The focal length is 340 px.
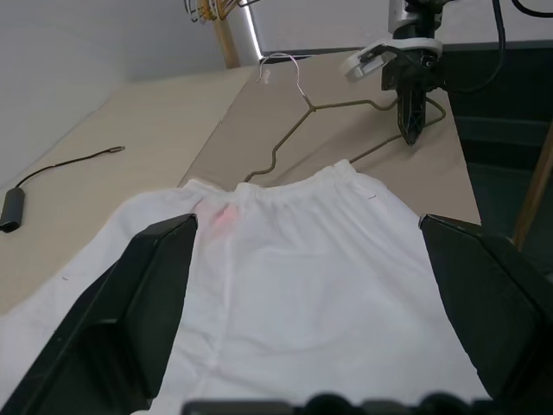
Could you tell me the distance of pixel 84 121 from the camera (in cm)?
81.7

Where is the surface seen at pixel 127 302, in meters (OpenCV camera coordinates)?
(-0.027, 0.018, 0.062)

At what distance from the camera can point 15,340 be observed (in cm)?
36.8

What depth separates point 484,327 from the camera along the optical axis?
0.074 meters

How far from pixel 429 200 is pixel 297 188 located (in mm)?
156

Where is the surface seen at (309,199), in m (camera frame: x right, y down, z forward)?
(0.041, -0.009, 0.423)

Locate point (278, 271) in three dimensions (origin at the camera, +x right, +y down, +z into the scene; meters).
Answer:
(0.002, 0.067, 0.356)

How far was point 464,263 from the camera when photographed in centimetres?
8.2

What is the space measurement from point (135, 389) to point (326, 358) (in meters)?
0.243

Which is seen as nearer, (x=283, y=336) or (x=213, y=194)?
(x=283, y=336)

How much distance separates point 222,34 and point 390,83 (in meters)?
0.591

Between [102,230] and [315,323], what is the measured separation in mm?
327

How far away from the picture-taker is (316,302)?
0.321m

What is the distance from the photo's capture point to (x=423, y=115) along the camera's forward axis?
44.5 centimetres

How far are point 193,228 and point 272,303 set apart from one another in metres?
0.246

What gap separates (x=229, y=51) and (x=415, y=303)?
0.871 meters

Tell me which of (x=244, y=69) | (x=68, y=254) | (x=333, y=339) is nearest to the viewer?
(x=333, y=339)

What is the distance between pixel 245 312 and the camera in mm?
331

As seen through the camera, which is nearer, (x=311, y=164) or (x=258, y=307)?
(x=258, y=307)

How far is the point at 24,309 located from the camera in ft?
1.297

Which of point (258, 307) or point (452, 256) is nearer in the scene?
point (452, 256)

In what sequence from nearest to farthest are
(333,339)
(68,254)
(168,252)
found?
(168,252) → (333,339) → (68,254)

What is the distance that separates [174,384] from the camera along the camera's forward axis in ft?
0.977
